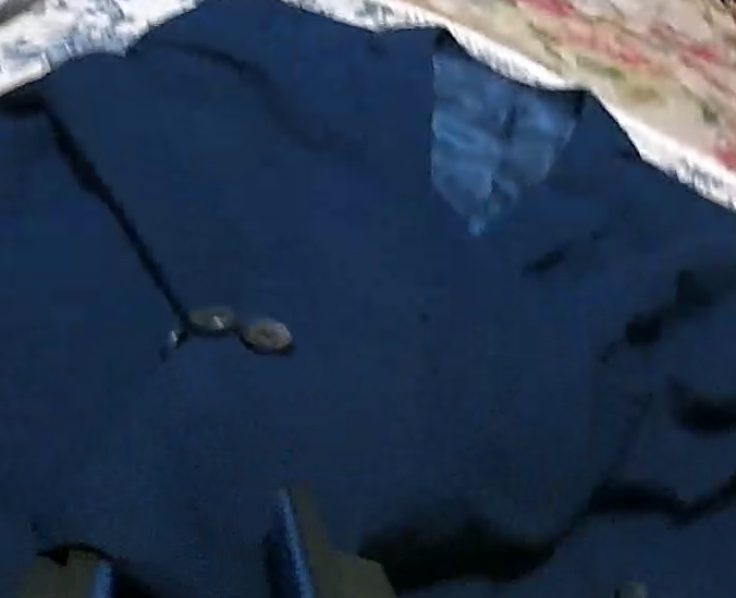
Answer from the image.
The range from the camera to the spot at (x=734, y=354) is 30.2 cm.
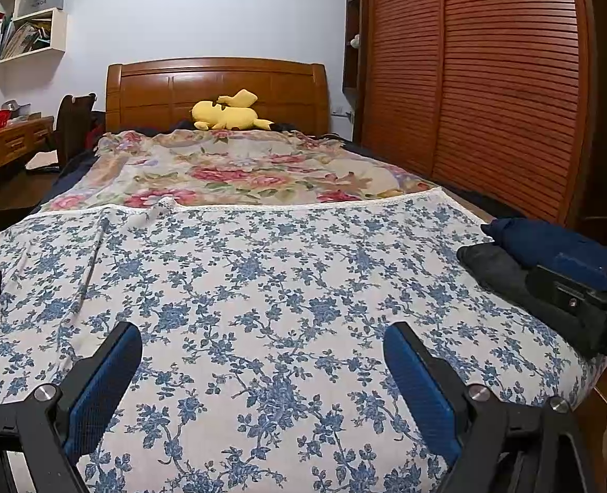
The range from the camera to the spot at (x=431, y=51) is 113.8 cm.
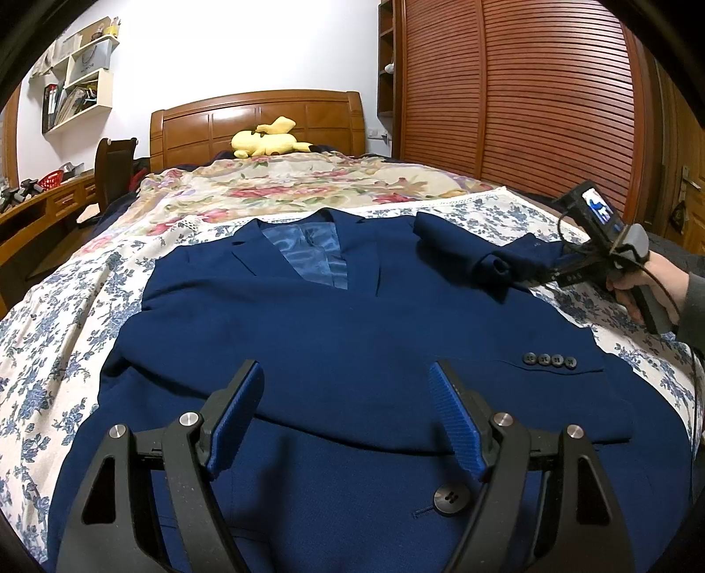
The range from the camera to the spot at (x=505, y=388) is 16.1 cm.
